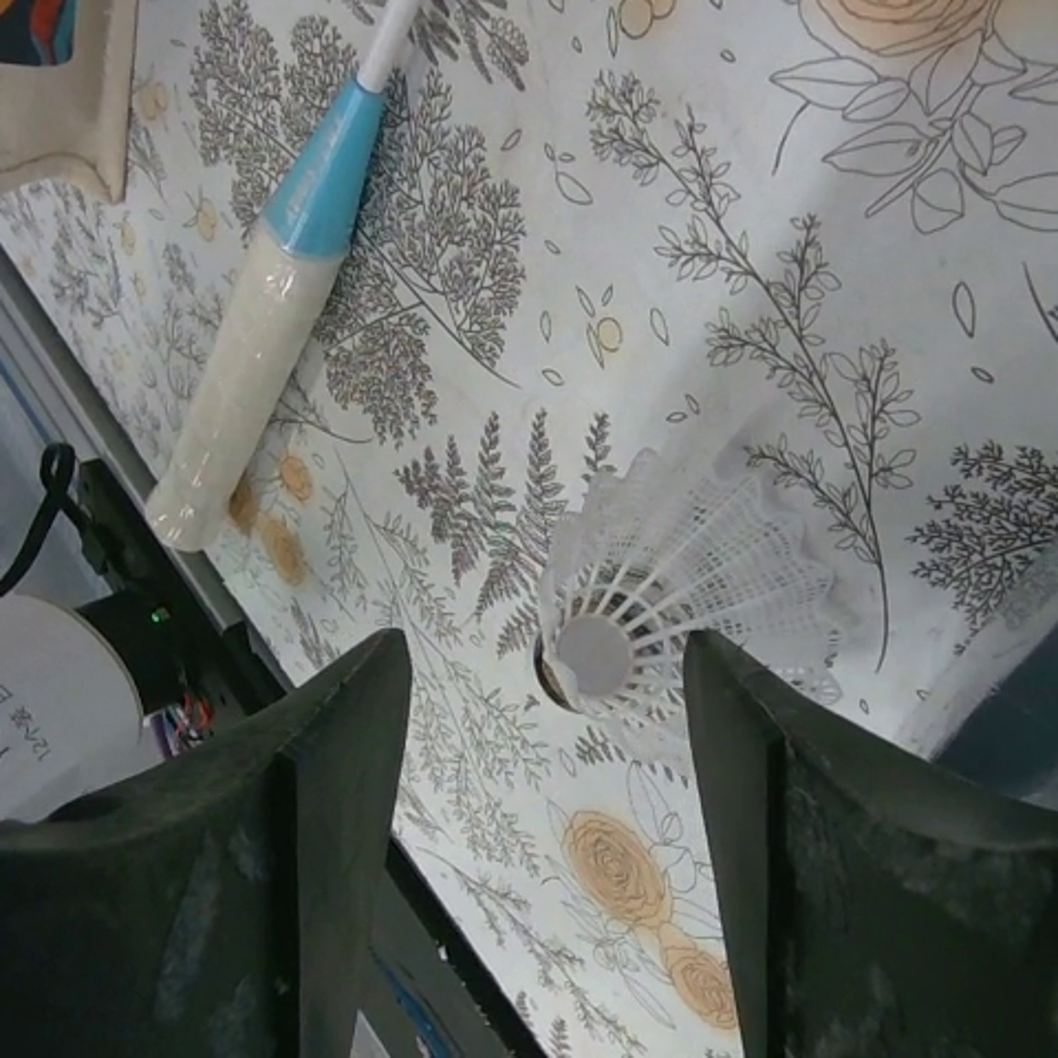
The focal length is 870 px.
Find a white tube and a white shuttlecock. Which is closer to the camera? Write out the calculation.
White tube: pixel (281, 296), depth ~ 24.3 cm
White shuttlecock: pixel (671, 552), depth ~ 19.8 cm
Depths: 19.8 < 24.3
Answer: white shuttlecock
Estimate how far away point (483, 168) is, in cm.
20.4
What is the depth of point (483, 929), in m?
0.330
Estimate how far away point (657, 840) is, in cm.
24.1
